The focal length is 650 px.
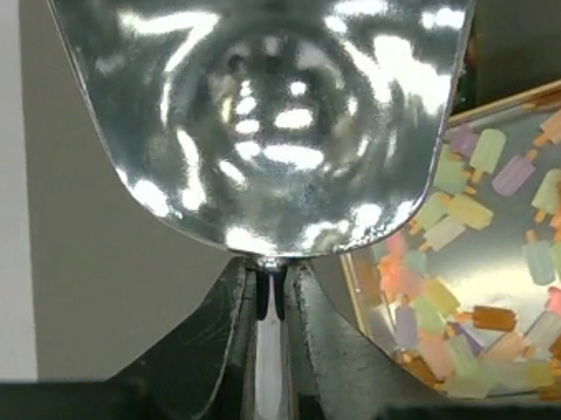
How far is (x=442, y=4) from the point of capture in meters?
0.09

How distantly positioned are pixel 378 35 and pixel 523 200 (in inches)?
13.77

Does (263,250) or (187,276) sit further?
(187,276)

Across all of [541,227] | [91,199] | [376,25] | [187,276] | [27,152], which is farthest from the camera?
[27,152]

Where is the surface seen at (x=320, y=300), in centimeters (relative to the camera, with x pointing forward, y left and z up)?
(11.4, -0.7, -1.6)

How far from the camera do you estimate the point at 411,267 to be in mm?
456

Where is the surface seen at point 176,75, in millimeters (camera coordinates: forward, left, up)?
(99, 16, 21)

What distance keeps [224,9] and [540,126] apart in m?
0.35

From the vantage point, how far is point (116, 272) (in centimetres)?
61.0

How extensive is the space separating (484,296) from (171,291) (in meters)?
0.28

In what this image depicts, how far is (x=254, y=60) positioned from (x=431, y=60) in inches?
1.03

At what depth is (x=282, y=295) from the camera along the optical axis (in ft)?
0.39

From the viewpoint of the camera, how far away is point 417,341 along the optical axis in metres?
0.46

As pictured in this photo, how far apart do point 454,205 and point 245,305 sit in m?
0.35

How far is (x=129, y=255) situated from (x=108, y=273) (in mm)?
34

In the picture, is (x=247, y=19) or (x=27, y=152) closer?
(x=247, y=19)

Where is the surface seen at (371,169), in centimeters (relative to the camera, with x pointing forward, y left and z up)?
(10.2, -1.4, 0.6)

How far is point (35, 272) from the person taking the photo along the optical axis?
66.9cm

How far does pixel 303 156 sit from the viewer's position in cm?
10.2

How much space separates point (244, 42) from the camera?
9.6cm

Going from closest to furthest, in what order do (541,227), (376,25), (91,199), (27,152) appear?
(376,25)
(541,227)
(91,199)
(27,152)

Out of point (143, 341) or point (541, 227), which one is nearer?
point (541, 227)

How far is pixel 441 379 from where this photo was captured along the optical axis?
0.45 m
